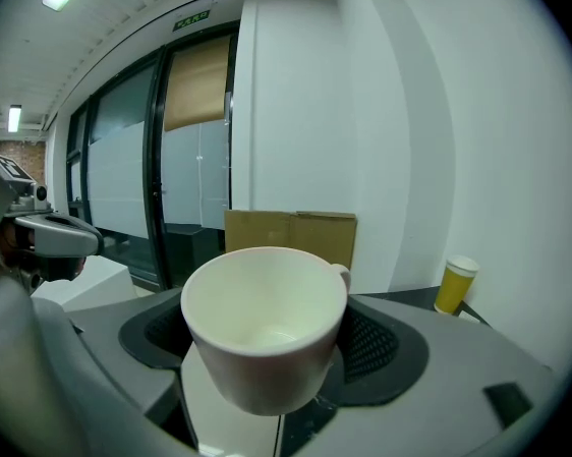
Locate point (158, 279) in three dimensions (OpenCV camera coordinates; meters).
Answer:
(-1.283, 0.550, 1.227)

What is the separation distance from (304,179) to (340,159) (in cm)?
19.3

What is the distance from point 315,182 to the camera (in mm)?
689

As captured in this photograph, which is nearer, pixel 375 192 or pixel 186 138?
pixel 375 192

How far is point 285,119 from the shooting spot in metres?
0.613

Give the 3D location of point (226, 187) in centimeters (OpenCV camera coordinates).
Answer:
(-42.4, -29.1, 101.8)

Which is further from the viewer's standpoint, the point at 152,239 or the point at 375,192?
the point at 152,239

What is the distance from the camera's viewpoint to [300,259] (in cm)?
10.1

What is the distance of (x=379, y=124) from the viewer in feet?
1.461

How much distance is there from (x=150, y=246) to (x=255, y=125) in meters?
1.420

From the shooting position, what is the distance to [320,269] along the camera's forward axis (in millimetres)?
97

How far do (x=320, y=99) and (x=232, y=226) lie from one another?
74.5 cm

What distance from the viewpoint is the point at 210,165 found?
38.55 inches

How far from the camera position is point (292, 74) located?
545 millimetres

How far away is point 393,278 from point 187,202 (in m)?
1.336

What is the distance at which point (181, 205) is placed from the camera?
1074mm

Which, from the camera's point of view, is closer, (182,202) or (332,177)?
(332,177)
